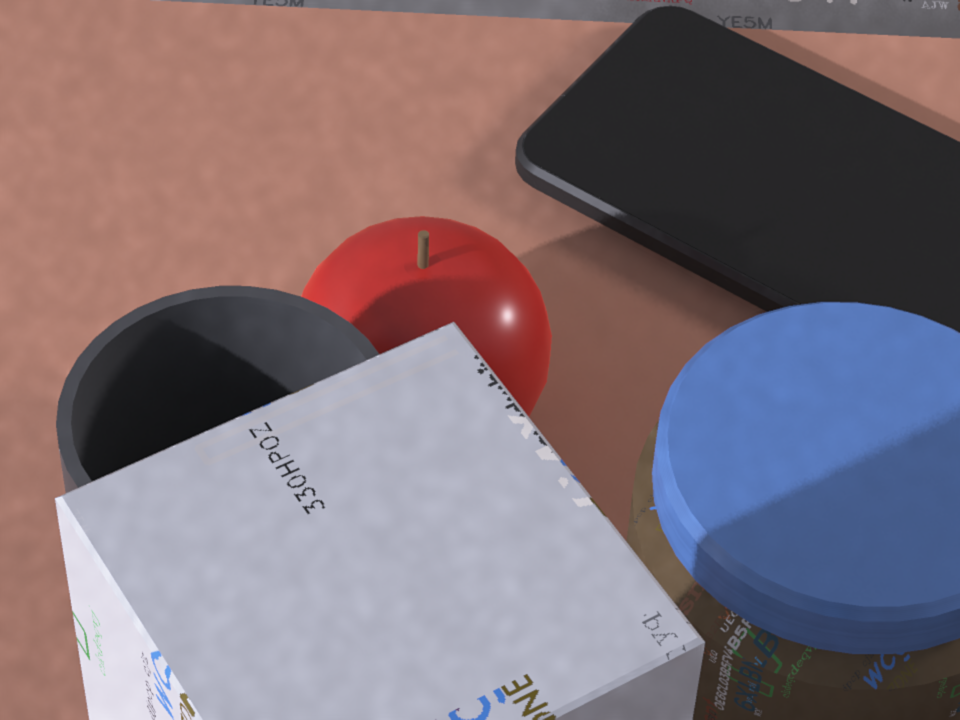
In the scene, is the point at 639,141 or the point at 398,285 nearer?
the point at 398,285

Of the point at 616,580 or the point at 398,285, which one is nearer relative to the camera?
the point at 616,580

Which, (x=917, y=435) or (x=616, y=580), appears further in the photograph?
(x=917, y=435)

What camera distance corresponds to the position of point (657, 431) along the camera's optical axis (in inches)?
21.64

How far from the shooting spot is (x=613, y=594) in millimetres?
385

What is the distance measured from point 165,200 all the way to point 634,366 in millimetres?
131

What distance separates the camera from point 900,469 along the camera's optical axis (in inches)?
20.54

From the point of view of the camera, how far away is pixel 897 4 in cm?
201.3

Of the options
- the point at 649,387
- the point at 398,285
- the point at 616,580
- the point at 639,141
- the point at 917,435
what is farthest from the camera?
the point at 639,141

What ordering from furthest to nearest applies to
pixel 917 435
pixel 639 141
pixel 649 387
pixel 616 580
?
pixel 639 141
pixel 649 387
pixel 917 435
pixel 616 580

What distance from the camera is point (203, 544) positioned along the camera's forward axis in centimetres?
38.8

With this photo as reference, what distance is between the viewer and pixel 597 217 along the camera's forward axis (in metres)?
0.689

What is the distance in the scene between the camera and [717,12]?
200.2 cm

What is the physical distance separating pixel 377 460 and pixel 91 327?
0.279m

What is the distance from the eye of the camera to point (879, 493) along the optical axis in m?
0.518

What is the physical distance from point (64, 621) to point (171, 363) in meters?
0.077

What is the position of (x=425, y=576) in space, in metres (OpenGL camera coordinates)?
(-0.008, -0.031, -0.386)

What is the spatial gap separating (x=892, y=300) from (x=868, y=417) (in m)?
0.142

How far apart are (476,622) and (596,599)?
1.8cm

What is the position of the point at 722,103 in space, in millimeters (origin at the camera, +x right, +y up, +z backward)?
(64, 68, -710)

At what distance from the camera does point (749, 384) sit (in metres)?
0.534

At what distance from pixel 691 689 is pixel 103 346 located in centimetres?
19.8

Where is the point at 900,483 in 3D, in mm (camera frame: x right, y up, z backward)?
(82, -24, -520)
